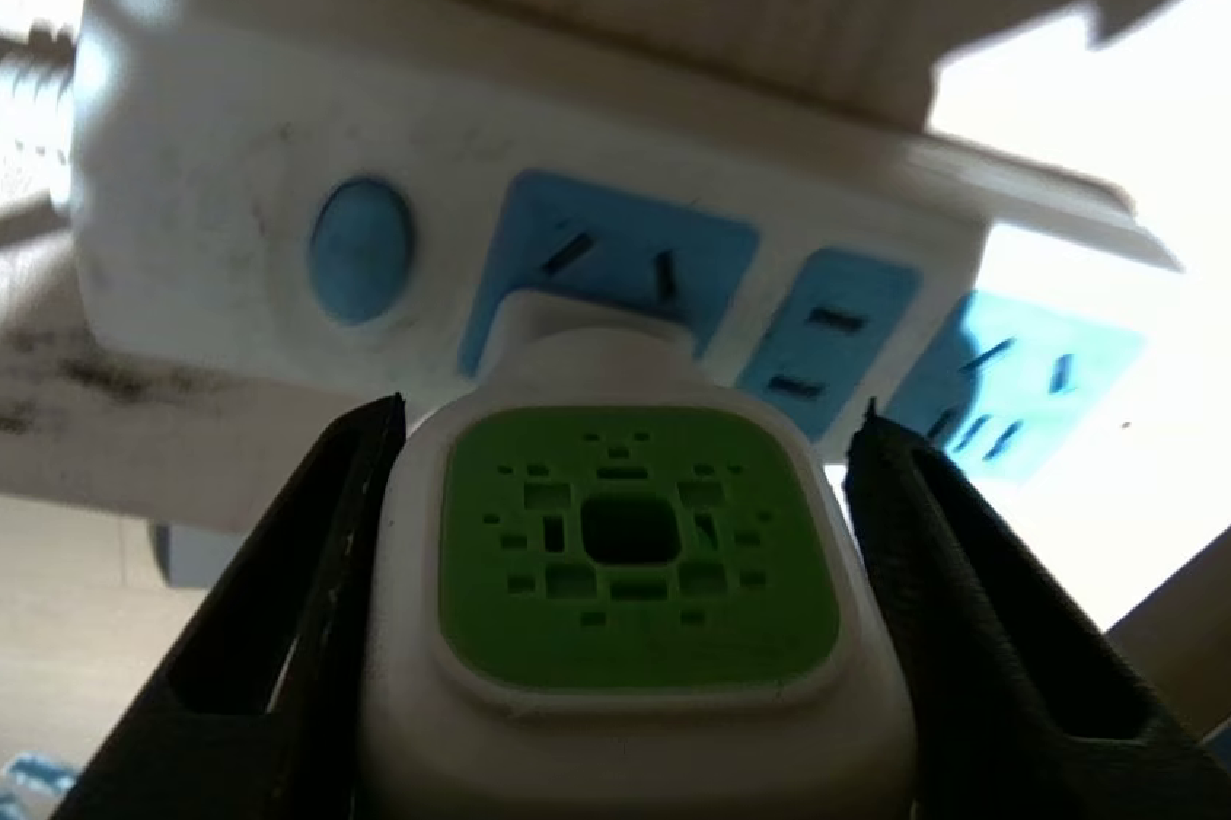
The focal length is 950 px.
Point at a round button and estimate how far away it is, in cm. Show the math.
Pixel: (360, 249)
Endpoints: (361, 176), (361, 322)
Size in pixels = 322 - 176 = 146 px
Actual size ≈ 2.0 cm
Distance from the camera = focal length * actual size / size in pixels = 950 * 2.0 / 146 = 13.0 cm
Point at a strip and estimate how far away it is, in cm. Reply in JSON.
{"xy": [232, 226], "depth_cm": 12.7}
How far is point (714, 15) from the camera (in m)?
0.139
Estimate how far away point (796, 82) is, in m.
0.147
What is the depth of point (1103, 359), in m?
0.146
